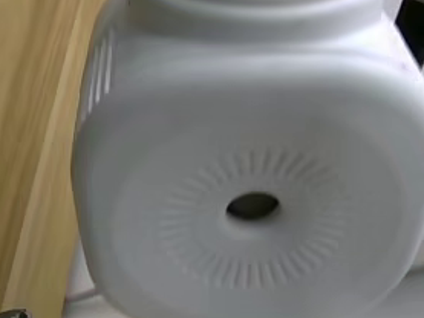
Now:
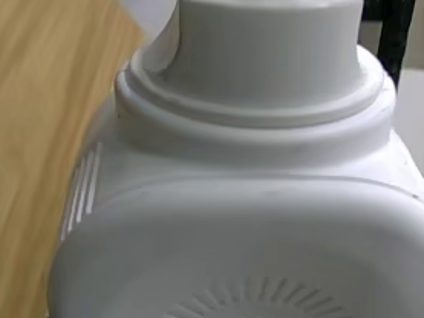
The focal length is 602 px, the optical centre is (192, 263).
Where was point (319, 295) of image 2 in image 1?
moved
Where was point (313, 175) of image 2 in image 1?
moved
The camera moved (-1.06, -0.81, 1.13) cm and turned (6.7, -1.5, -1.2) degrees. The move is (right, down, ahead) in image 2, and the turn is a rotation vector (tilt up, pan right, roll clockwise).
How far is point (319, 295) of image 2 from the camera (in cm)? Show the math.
In image 1: it moved, so can't triangulate
Depth ~ 7.9 cm
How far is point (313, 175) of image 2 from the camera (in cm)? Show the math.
In image 1: it moved, so can't triangulate
Depth ~ 7.3 cm
